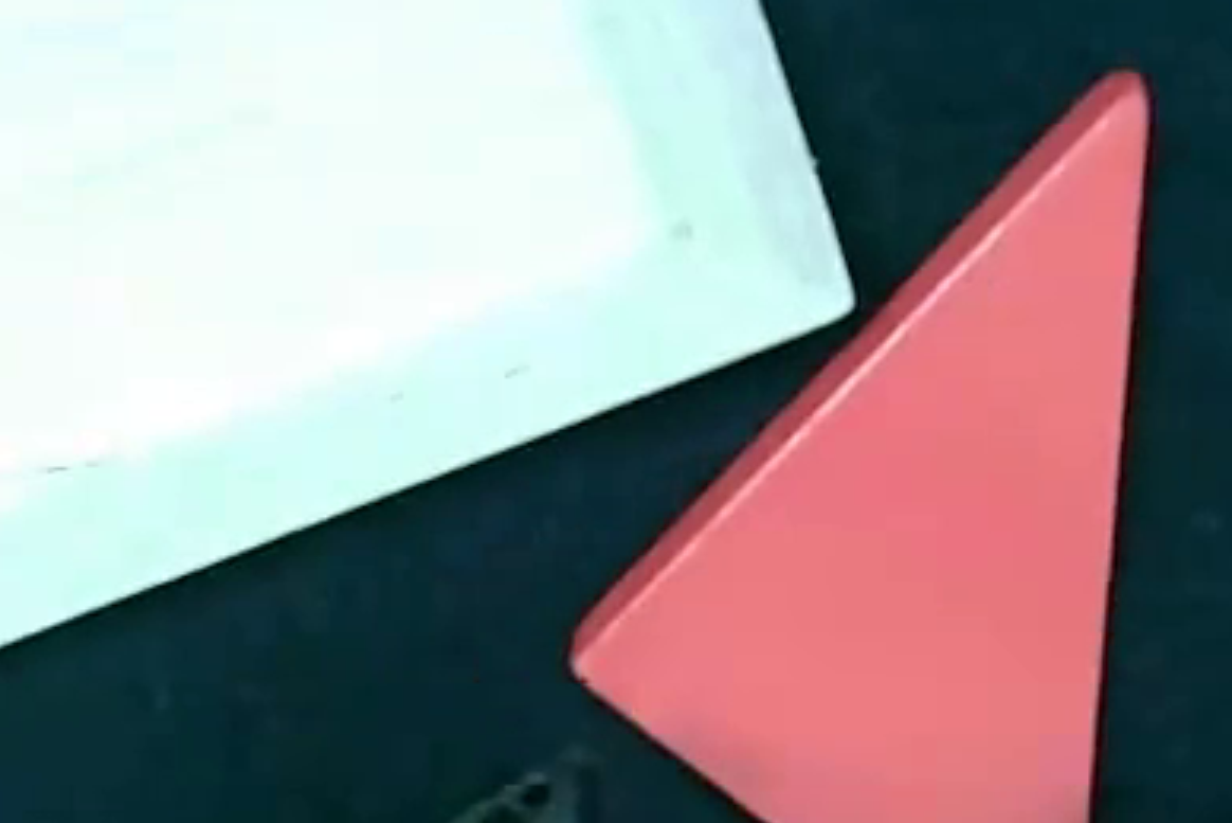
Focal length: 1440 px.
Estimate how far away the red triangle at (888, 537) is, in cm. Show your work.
Physical size ≈ 4.2 cm
Endpoints: (680, 520), (1110, 557)
Size in pixels = √((1110 − 680)² + (557 − 520)²) = 432 px
Distance = focal length × physical size ÷ size in pixels = 1440 × 4.2 ÷ 432 = 14.0 cm
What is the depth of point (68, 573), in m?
0.135
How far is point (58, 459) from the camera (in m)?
0.130
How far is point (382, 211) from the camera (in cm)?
12.3
